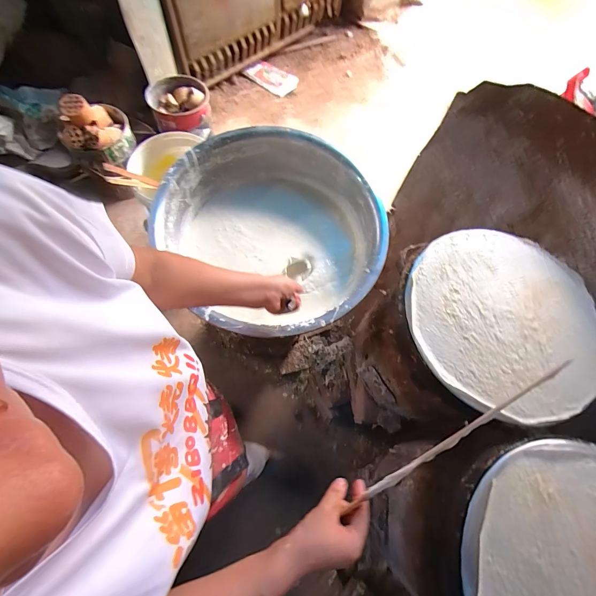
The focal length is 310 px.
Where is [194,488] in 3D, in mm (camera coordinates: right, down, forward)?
(-101, 187, 307)

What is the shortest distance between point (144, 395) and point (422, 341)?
0.457 metres

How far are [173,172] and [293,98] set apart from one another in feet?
6.135

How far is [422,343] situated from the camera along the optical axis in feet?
1.823

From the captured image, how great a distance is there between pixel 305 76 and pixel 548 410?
255.0 cm

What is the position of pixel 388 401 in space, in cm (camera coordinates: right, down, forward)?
(23.2, 26.5, 80.2)

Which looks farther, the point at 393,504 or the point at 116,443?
the point at 393,504

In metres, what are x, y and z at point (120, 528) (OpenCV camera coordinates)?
(-0.130, 0.170, 0.230)

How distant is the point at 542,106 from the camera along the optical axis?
2.299 ft

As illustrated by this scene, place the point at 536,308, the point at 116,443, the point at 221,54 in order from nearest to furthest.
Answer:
the point at 116,443 < the point at 536,308 < the point at 221,54

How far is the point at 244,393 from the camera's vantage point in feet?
4.698

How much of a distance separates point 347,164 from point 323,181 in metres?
0.081

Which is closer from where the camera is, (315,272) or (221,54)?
(315,272)

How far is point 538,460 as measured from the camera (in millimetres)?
492

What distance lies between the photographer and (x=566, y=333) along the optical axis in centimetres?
57.4

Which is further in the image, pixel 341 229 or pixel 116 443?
pixel 341 229

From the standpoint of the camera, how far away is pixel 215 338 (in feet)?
4.720

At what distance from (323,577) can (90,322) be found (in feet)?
4.248

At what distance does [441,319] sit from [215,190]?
0.705 metres

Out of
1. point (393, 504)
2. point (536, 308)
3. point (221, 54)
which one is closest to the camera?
point (536, 308)

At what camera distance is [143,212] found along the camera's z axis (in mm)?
1690

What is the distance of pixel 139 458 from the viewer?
261 mm

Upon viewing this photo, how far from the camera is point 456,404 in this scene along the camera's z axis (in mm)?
543
